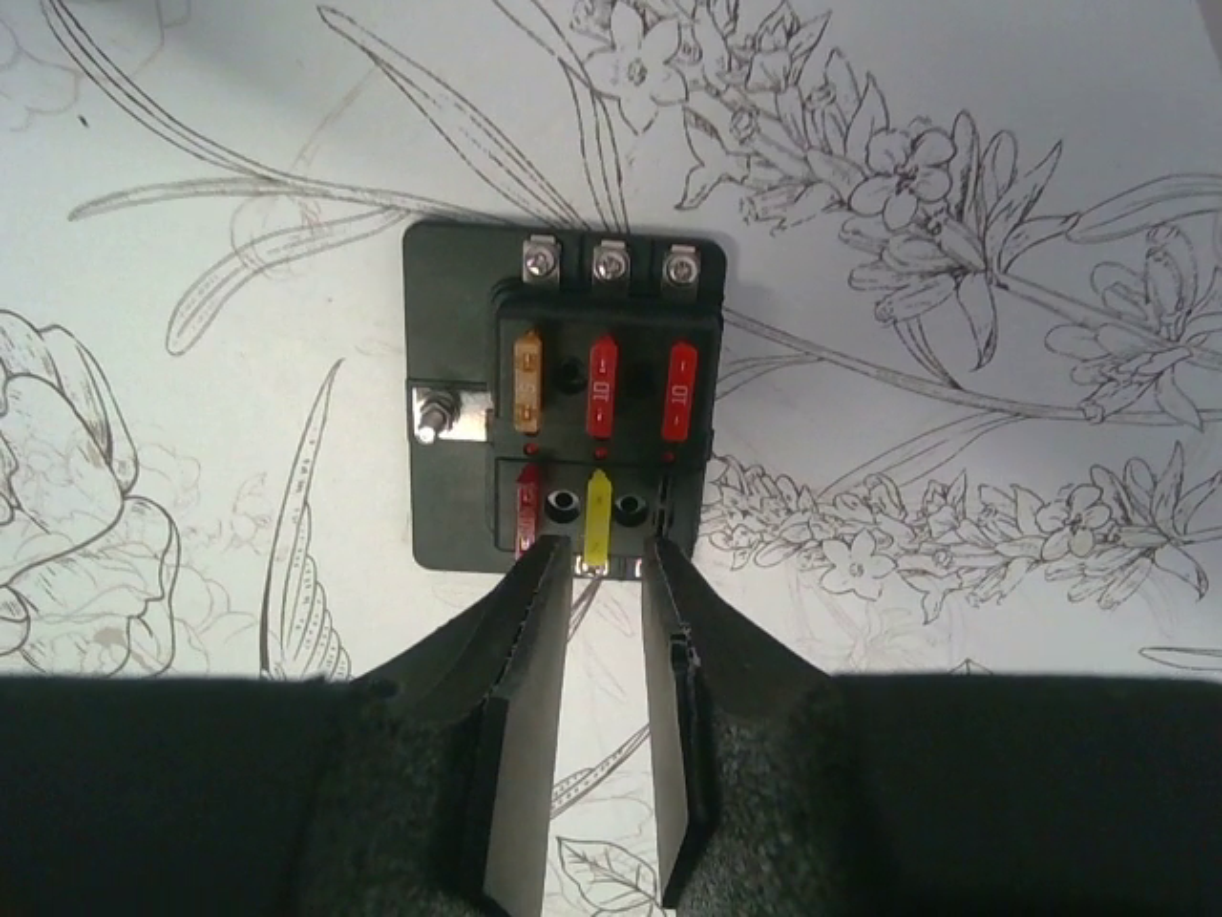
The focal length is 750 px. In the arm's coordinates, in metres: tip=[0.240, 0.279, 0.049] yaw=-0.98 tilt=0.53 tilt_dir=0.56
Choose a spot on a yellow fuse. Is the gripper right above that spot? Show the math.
Yellow fuse: pixel (600, 486)
Going straight down, the gripper lands at: (590, 514)
Offset right in the image: about 0.003 m
Offset up in the image: about 0.006 m
Image right, in the arm's axes = (cos(yaw), sin(yaw)) = (cos(-0.98), sin(-0.98)) = (0.557, -0.830)
Image up, in the arm's axes = (-sin(yaw), cos(yaw)) = (0.830, 0.557)
Move = offset right * image right + offset up * image up = 0.003 * (0.557, -0.830) + 0.006 * (0.830, 0.557) = (0.007, 0.001) m
Goal = tip + move = (0.240, 0.279) + (0.007, 0.001) = (0.247, 0.280) m
Distance to move = sqrt(0.007^2 + 0.001^2) = 0.007 m
Lined up (within 0.02 m)? 0.007 < 0.02, so yes
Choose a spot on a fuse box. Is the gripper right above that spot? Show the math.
Fuse box: pixel (566, 348)
Going straight down, the gripper lands at: (590, 514)
Offset right in the image: about -0.005 m
Offset up in the image: about 0.036 m
Image right, in the arm's axes = (cos(yaw), sin(yaw)) = (cos(-0.98), sin(-0.98)) = (0.557, -0.830)
Image up, in the arm's axes = (-sin(yaw), cos(yaw)) = (0.830, 0.557)
Move = offset right * image right + offset up * image up = -0.005 * (0.557, -0.830) + 0.036 * (0.830, 0.557) = (0.027, 0.024) m
Goal = tip + move = (0.240, 0.279) + (0.027, 0.024) = (0.267, 0.303) m
Distance to move = sqrt(0.027^2 + 0.024^2) = 0.036 m
Lined up (within 0.02 m)? 0.036 >= 0.02, so no
